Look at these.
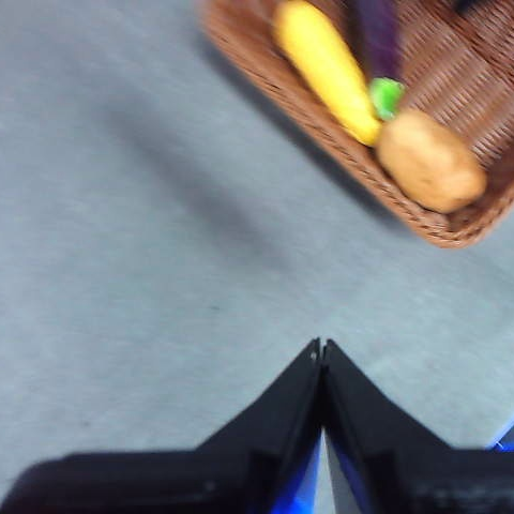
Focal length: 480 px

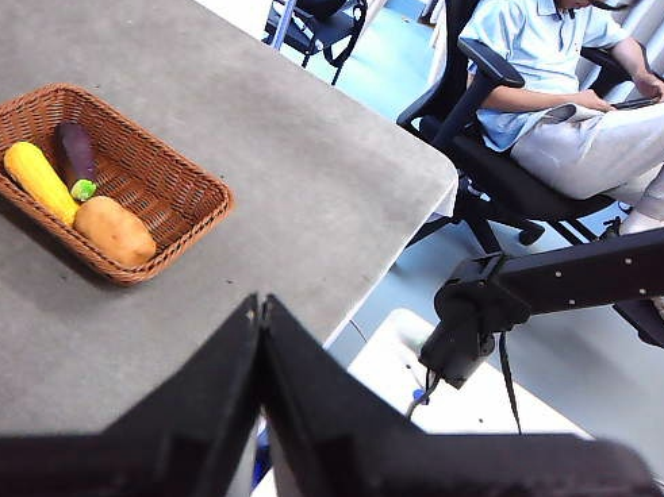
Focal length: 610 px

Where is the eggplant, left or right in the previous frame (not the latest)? right
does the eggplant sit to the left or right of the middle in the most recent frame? left
